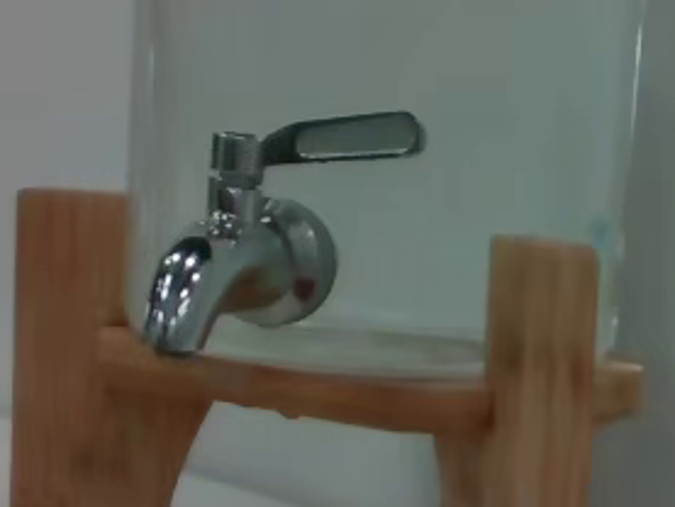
[request] Is it the case that the point at 125,279 is closer to the camera than the faucet near 232,242? True or false?
[reply] false
[request] At what distance from the camera does the point at 651,98 appear? Roughly is fine.
[reply] 54 cm
[request] depth of the point at 220,232
Roughly is fine.
[reply] 37 cm
[request] Along the viewing direction, how far away is the point at 52,15? Roughly is fine.
[reply] 81 cm
[request] Give me the range from the camera to the point at 586,67. Roughly is fine.
[reply] 40 cm
[request] Is the point at 157,6 less than 60 cm away from where the picture was taken? True or false?
[reply] true
[request] What depth would a depth sensor at the camera report for the point at 386,254? Roughly is fine.
[reply] 40 cm
